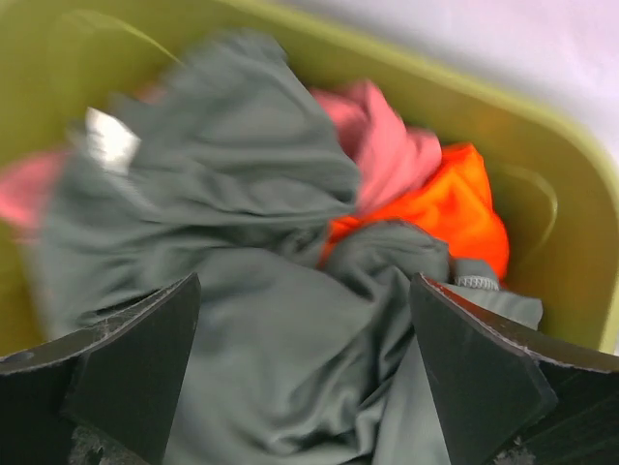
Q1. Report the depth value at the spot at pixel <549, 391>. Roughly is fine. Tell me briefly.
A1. It's about 0.06 metres away.

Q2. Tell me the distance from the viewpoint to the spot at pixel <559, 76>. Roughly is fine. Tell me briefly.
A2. 0.21 metres, roughly.

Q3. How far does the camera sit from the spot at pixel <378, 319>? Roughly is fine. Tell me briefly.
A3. That's 0.21 metres.

